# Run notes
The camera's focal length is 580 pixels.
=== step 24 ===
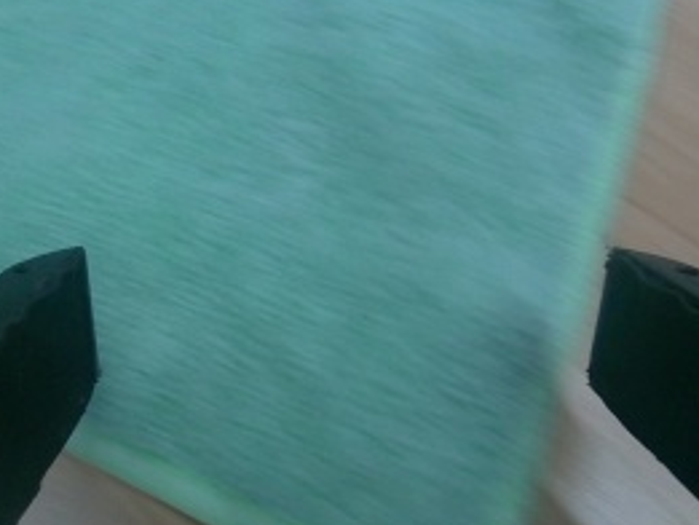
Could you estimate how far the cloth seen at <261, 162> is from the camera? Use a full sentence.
From the viewpoint of this photo, the cloth seen at <261, 162> is 5.4in away.
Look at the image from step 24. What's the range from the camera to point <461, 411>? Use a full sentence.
Seen from the camera, point <461, 411> lies at a depth of 4.6in.
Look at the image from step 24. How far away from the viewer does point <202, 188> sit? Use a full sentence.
Point <202, 188> appears at a camera distance of 5.3in.
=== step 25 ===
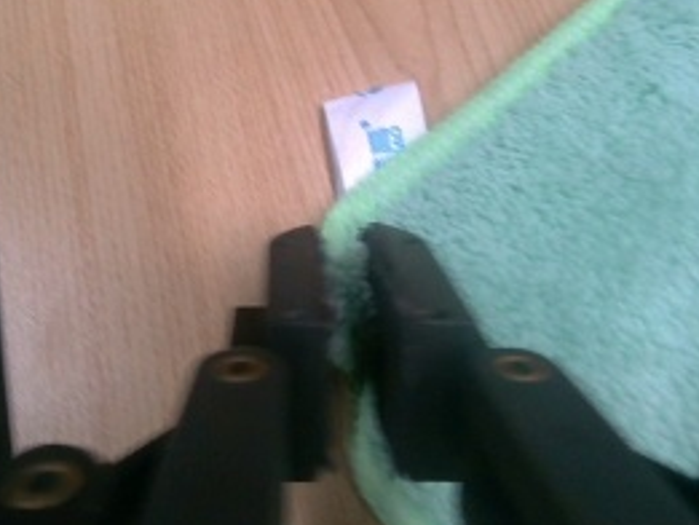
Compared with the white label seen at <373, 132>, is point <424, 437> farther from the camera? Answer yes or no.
no
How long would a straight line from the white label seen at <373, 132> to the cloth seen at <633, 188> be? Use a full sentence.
A straight line from the white label seen at <373, 132> to the cloth seen at <633, 188> would be 2.0in long.
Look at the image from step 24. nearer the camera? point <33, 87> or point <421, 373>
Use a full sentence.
Measured from the camera, the closer of point <33, 87> and point <421, 373> is point <421, 373>.
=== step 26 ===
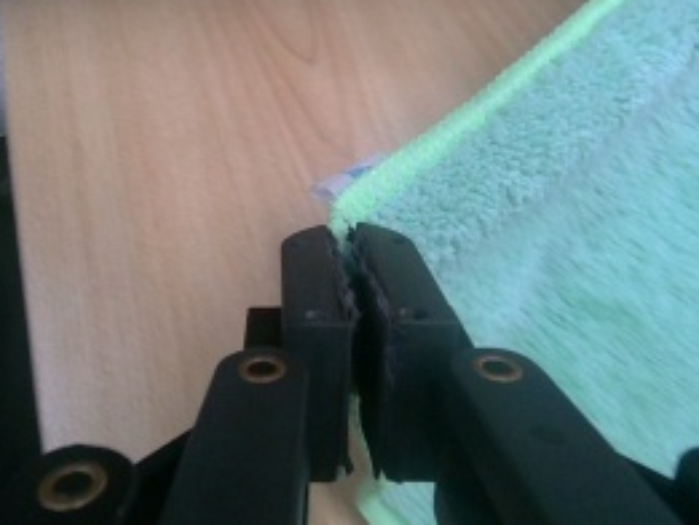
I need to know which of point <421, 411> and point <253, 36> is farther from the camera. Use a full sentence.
From the camera's viewpoint, the farther of point <421, 411> and point <253, 36> is point <253, 36>.
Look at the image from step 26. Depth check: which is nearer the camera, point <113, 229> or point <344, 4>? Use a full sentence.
Between point <113, 229> and point <344, 4>, the one that comes first in depth is point <113, 229>.
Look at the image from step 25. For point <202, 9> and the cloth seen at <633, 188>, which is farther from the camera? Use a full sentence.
Between point <202, 9> and the cloth seen at <633, 188>, the more distant from the lens is point <202, 9>.
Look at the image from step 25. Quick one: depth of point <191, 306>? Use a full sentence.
The camera's distance to point <191, 306> comes out to 4.4in.
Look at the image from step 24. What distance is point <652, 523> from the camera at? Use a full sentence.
Along the camera's viewing axis, point <652, 523> is 4.4in out.
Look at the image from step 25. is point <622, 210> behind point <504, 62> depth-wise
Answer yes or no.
no
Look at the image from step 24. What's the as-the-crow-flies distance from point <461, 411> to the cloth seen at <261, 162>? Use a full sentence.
The segment joining point <461, 411> and the cloth seen at <261, 162> has a length of 2.8in.
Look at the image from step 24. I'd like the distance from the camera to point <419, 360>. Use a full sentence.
Along the camera's viewing axis, point <419, 360> is 4.8in out.
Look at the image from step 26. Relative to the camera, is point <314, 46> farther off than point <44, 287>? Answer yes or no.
yes
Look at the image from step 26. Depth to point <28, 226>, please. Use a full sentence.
From the lens, point <28, 226> is about 6.3in away.
